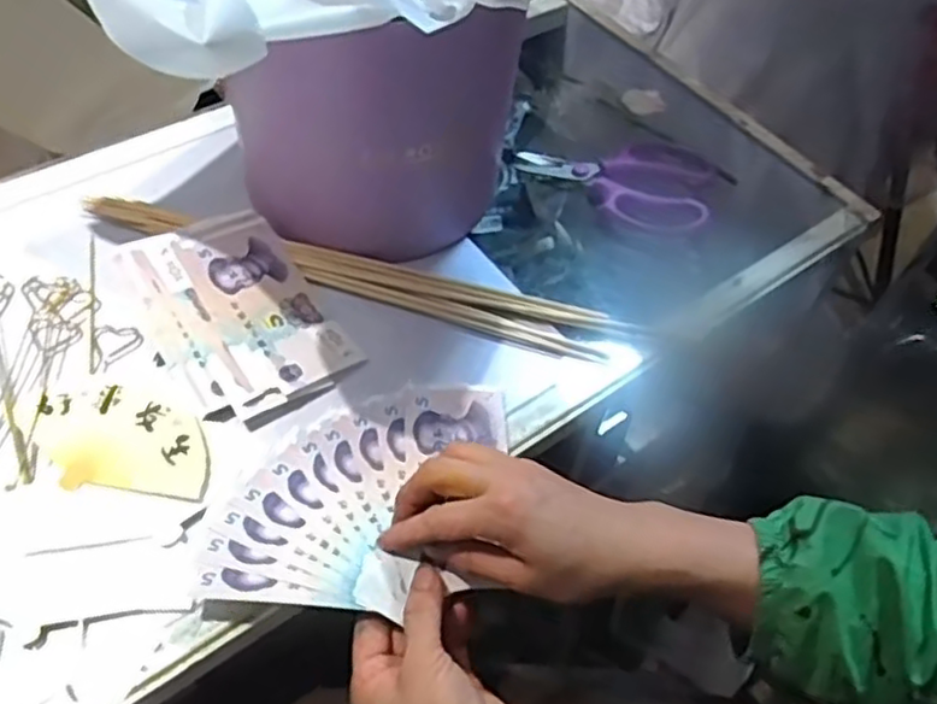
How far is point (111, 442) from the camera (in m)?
0.465
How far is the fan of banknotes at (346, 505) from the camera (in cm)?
45.4
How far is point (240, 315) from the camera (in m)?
0.498
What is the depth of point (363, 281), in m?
0.548
